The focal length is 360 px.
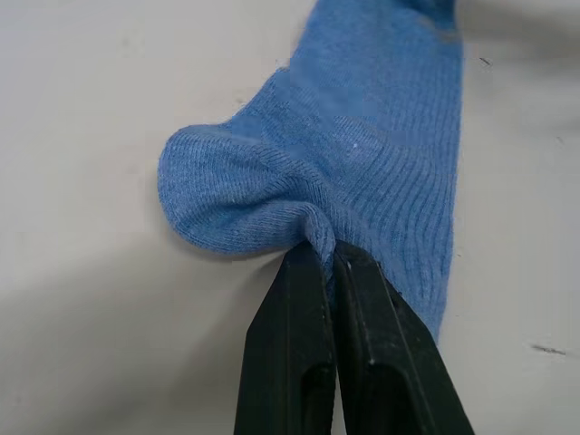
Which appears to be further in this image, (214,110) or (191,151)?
(214,110)

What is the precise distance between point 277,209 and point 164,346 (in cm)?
4.5

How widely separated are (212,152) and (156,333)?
4.9cm

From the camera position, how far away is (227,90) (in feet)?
0.463

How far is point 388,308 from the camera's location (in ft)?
0.220

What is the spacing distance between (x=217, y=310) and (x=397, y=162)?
0.251 ft

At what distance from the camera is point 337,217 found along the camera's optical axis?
0.099m

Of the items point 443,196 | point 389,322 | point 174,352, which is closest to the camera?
point 389,322

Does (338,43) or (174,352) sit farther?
(338,43)

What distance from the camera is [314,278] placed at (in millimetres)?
74

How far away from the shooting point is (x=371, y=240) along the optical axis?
10.2 cm

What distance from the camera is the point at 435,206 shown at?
0.395 ft

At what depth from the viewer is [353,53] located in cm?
14.7

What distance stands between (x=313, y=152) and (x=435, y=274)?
2.07 inches

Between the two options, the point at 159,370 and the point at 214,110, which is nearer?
the point at 159,370

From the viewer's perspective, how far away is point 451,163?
0.139 metres

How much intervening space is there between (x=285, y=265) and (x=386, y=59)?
0.118 m

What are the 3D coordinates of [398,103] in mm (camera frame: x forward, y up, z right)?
(143, 45, 44)

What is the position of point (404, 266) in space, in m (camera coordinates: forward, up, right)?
(0.105, -0.015, 0.034)

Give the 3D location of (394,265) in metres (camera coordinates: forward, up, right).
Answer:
(0.103, -0.014, 0.030)

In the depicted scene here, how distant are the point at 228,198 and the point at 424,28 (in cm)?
14.4

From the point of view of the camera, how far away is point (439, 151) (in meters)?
0.138

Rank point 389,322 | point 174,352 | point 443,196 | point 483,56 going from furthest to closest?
point 483,56, point 443,196, point 174,352, point 389,322
